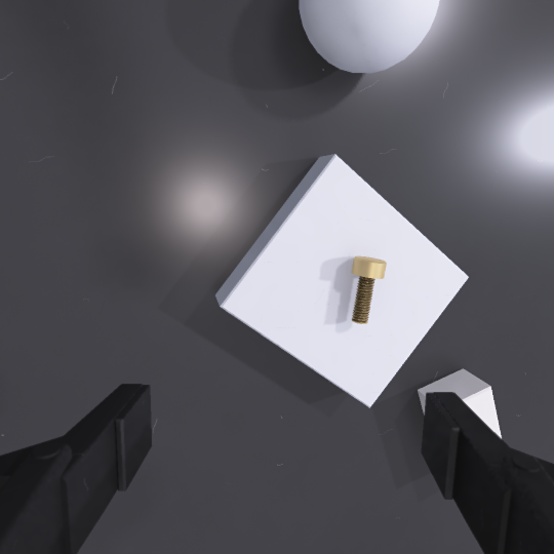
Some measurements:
lateral offset of the bolt at 365,284 from the gripper fingers? No need to be exact.
3 cm right
Robot, how far are your fingertips from the box at 321,287? No need to be exact.
9 cm
the 3d offset from hand to the spot at pixel 414,20 in hand frame
No need to be exact.
5 cm right, 13 cm up and 6 cm forward
What's the approach-axis offset to the bolt at 365,284 from the fingertips? No need to be exact.
8 cm
Looking at the image, how far left or right of the fingertips is the spot at pixel 0,447? No need to be exact.
13 cm left
How much does the wrist need to advance for the fingertips to be even with the spot at pixel 0,447? No need to be exact.
7 cm
In the image, to point at the bolt at 365,284, up or down for the end effector?
up
From the hand camera, give the spot at pixel 0,447's vertical offset from the gripper centerline. No need to be exact.
5 cm down
